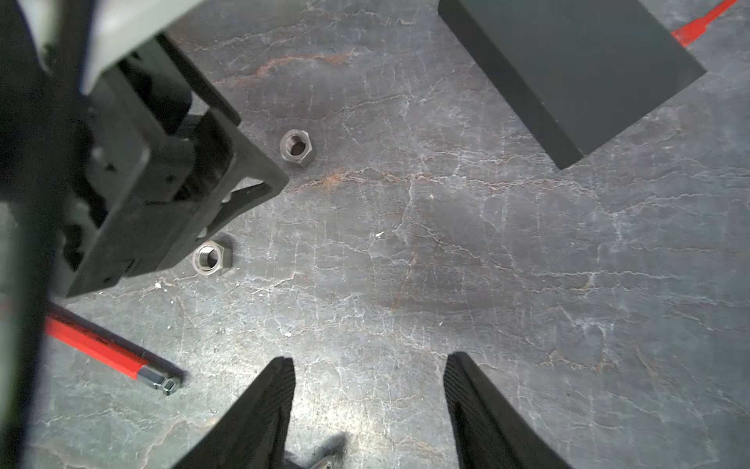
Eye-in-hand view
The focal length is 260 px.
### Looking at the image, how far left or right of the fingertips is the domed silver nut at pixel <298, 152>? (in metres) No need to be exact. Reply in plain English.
Probably 0.06 metres to the left.

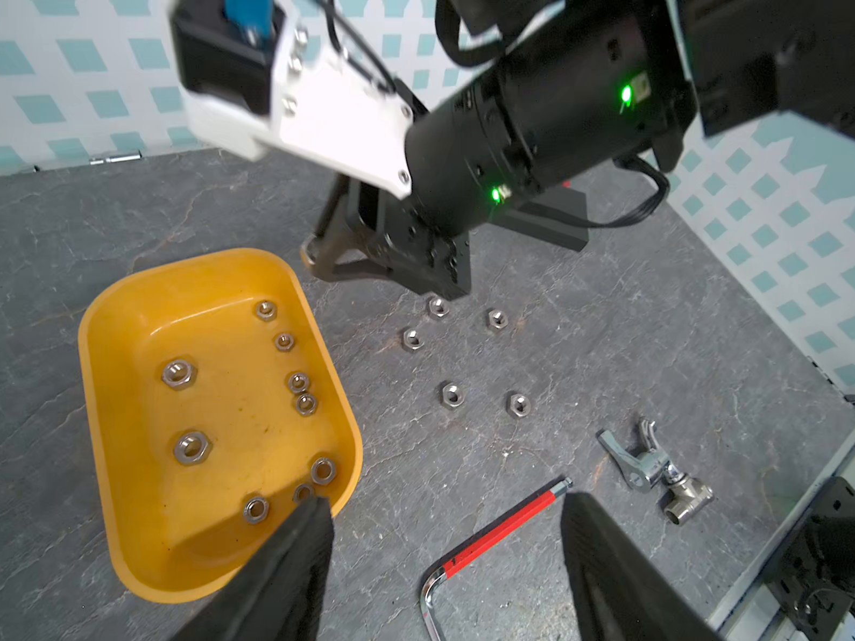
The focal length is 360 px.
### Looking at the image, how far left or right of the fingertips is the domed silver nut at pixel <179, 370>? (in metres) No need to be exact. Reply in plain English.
Probably 0.25 metres to the left.

